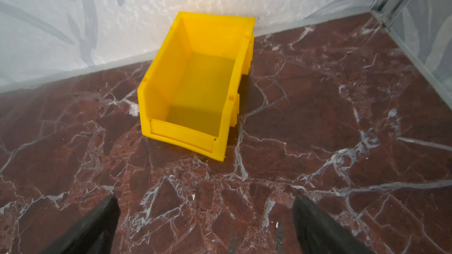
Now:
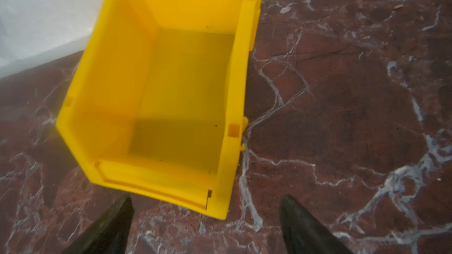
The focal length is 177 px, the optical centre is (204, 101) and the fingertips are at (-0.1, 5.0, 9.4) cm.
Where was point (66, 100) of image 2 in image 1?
[144, 79]
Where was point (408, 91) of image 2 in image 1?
[351, 103]
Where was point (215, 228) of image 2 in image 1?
[216, 177]
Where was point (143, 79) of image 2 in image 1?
[179, 81]
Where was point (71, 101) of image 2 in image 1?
[147, 79]
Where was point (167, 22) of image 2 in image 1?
[198, 49]
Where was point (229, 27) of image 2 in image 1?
[237, 55]
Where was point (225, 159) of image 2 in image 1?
[224, 115]
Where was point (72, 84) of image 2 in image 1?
[148, 71]
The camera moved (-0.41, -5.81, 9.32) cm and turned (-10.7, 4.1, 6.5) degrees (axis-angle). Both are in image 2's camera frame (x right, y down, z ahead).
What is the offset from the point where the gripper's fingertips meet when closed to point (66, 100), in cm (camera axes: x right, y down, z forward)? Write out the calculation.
Match in image 1: (144, 79)
Lens distortion: small
Without the rotation = (144, 79) rotated by (10.7, -4.1, -6.5) degrees = (123, 51)
Shift in x = 123 − 66 = 57 px
Pixels from centre = 123 − 204 = -81 px
Depth = (focal length × move right − pixels from centre × move ahead) / shift = (177 × (-0.41) − (-81) × 9.32) / 57 = (-72.57 − (-754.92)) / 57 = 682.35 / 57 = 12.0 cm
Right of the camera = (x − centre x) × depth / focal length = (66 − 204) × 12.0 / 177 = -9.4 cm
Down from the camera = (y − centre y) × depth / focal length = (100 − 101) × 12.0 / 177 = -0.1 cm
Offset = (right, down, depth) − fingertips = (-9.4, -0.1, 12.0) − (-0.1, 5.0, 9.4) = (-9.3, -5.1, 2.6) cm
Between the fingers? no
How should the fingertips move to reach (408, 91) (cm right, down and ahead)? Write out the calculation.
Match in image 1: (351, 103)
Lens distortion: small
Without the rotation = (351, 103) rotated by (10.7, -4.1, -6.5) degrees = (331, 55)
Shift in x = 331 − 408 = -77 px
Pixels from centre = 331 − 204 = 127 px
Depth = (focal length × move right − pixels from centre × move ahead) / shift = (177 × (-0.41) − 127 × 9.32) / (-77) = (-72.57 − 1183.64) / (-77) = -1256.21 / (-77) = 16.3 cm
Right of the camera = (x − centre x) × depth / focal length = (408 − 204) × 16.3 / 177 = 18.8 cm
Down from the camera = (y − centre y) × depth / focal length = (91 − 101) × 16.3 / 177 = -0.9 cm
Offset = (right, down, depth) − fingertips = (18.8, -0.9, 16.3) − (-0.1, 5.0, 9.4) = (18.9, -5.9, 6.9) cm
Between the fingers? no
